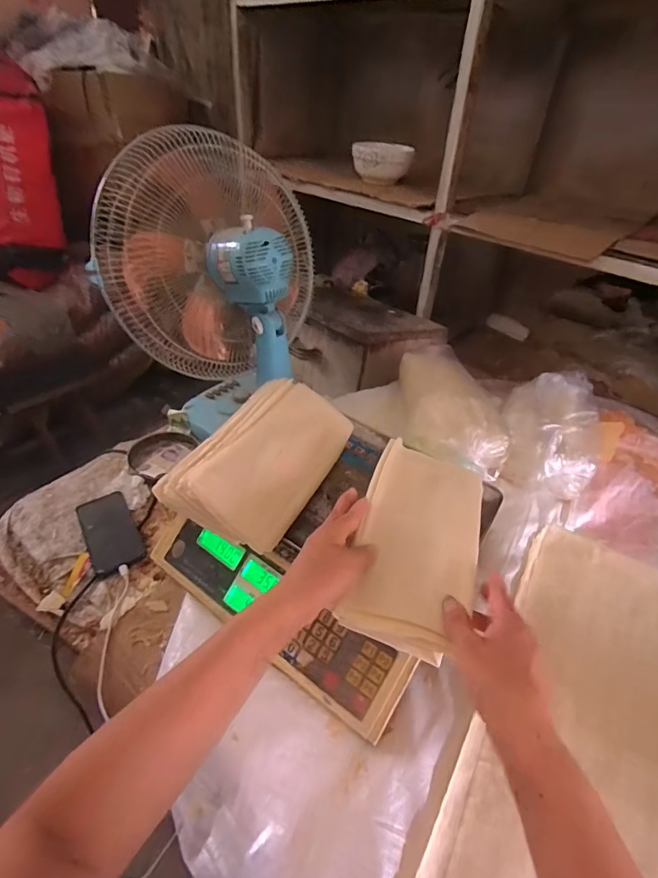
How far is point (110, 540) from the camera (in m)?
0.678
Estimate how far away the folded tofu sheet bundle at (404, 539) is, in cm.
45.8
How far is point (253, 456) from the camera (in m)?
0.495
